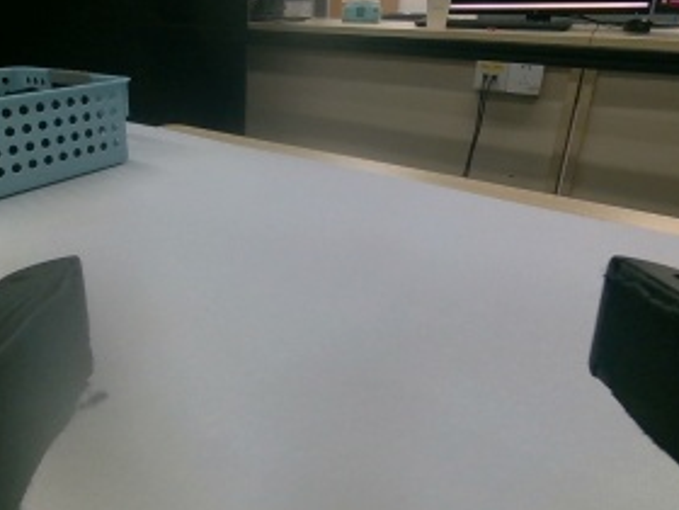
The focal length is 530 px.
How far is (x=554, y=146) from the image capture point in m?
1.459

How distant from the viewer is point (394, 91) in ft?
5.172

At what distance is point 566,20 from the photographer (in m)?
1.632

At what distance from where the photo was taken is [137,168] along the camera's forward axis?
1.657ft

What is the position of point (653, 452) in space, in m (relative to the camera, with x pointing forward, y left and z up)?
(0.215, -0.120, -0.076)

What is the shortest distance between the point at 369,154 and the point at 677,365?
166.0 centimetres

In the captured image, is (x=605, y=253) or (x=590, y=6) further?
(x=590, y=6)

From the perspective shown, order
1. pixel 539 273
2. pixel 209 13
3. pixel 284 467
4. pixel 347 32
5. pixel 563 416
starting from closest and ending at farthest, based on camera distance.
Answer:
pixel 284 467 < pixel 563 416 < pixel 539 273 < pixel 209 13 < pixel 347 32

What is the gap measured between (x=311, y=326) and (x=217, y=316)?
2.06 inches

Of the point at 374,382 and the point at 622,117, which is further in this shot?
the point at 622,117

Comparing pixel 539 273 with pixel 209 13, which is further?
pixel 209 13

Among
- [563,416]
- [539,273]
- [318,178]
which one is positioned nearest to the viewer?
[563,416]

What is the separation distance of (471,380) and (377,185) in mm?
264

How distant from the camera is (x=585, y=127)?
141.8 cm

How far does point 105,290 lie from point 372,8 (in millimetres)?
1719

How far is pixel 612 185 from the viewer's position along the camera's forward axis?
144.8cm

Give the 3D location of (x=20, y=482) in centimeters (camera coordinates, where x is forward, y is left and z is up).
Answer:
(6.6, 4.2, -3.0)

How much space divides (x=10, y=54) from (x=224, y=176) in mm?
732

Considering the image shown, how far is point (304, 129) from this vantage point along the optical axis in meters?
1.773

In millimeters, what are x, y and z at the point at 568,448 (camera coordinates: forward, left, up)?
(216, -89, -75)

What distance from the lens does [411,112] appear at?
62.29 inches

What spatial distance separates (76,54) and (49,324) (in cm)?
118.6

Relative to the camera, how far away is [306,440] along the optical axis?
210mm
